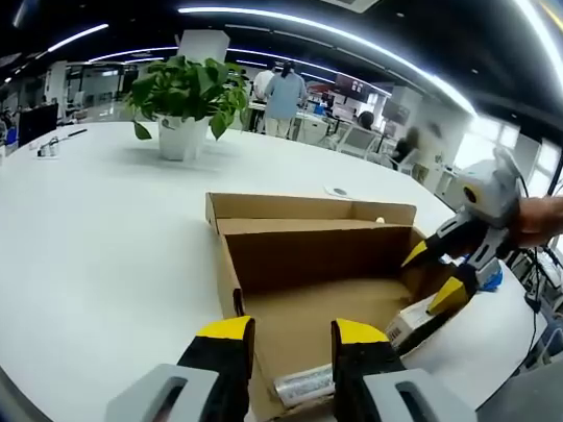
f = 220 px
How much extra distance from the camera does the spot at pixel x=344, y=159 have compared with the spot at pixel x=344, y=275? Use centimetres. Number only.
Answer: 69
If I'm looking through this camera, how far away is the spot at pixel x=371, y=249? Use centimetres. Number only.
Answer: 30
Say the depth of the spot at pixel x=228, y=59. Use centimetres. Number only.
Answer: 497
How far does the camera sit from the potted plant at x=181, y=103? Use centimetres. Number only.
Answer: 43
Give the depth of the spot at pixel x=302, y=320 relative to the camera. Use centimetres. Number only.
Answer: 23
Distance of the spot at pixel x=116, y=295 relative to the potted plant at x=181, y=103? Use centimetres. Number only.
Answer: 42
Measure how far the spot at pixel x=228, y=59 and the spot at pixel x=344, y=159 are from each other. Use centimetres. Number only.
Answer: 592
